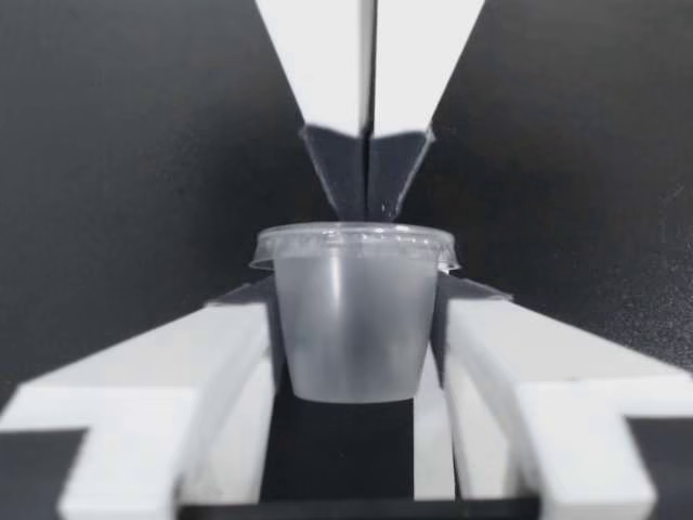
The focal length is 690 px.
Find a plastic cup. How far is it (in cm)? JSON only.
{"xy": [354, 281], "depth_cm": 10.7}
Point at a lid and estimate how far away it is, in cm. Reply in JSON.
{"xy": [314, 238], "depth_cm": 10.7}
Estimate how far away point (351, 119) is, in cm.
12.1
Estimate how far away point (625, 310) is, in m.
0.159
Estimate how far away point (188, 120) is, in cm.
18.1
